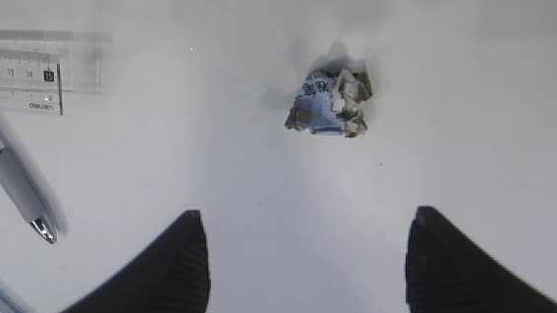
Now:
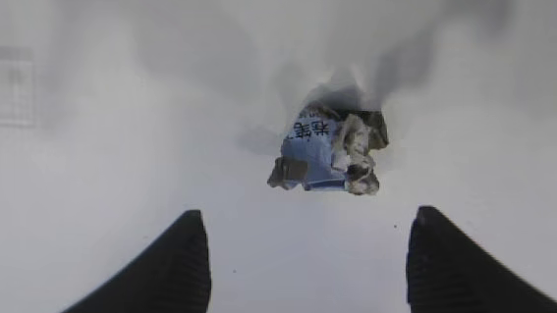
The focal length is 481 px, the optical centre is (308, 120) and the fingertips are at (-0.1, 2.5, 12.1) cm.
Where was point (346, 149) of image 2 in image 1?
[340, 94]
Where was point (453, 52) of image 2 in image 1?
[410, 15]
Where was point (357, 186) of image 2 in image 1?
[350, 126]
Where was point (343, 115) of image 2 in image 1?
[338, 73]
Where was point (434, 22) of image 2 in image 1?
out of view
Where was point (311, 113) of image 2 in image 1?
[315, 75]
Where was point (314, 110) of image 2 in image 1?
[318, 72]
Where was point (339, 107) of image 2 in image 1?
[335, 72]
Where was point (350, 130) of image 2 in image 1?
[343, 80]
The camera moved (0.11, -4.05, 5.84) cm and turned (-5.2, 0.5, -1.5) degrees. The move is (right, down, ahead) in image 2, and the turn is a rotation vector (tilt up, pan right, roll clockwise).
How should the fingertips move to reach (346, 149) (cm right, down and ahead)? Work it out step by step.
Match in image 1: (340, 94)
Lens distortion: small
Corrected for the turn = (340, 94) rotated by (5.2, -0.5, 1.5) degrees = (337, 51)
Disparity in y = 51 - 149 = -98 px
Pixels from centre = 51 - 120 = -69 px
Depth = (focal length * move down - pixels from centre * move ahead) / disparity = (481 * (-4.05) - (-69) * 5.84) / (-98) = (-1948.05 - (-402.96)) / (-98) = -1545.09 / (-98) = 15.8 cm
Right of the camera = (x - centre x) * depth / focal length = (346 - 308) * 15.8 / 481 = 1.2 cm
Down from the camera = (y - centre y) * depth / focal length = (149 - 120) * 15.8 / 481 = 1.0 cm
Offset = (right, down, depth) - fingertips = (1.2, 1.0, 15.8) - (-0.1, 2.5, 12.1) = (1.3, -1.5, 3.7) cm
Would the fingertips close on that exact spot? no
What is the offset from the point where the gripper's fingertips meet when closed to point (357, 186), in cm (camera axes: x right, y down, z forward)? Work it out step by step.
Match in image 1: (350, 126)
Lens distortion: small
Corrected for the turn = (350, 126) rotated by (5.2, -0.5, 1.5) degrees = (346, 83)
Disparity in y = 83 - 186 = -103 px
Pixels from centre = 83 - 120 = -37 px
Depth = (focal length * move down - pixels from centre * move ahead) / disparity = (481 * (-4.05) - (-37) * 5.84) / (-103) = (-1948.05 - (-216.08)) / (-103) = -1731.97 / (-103) = 16.8 cm
Right of the camera = (x - centre x) * depth / focal length = (357 - 308) * 16.8 / 481 = 1.7 cm
Down from the camera = (y - centre y) * depth / focal length = (186 - 120) * 16.8 / 481 = 2.3 cm
Offset = (right, down, depth) - fingertips = (1.7, 2.3, 16.8) - (-0.1, 2.5, 12.1) = (1.8, -0.2, 4.7) cm
Would the fingertips close on that exact spot? no
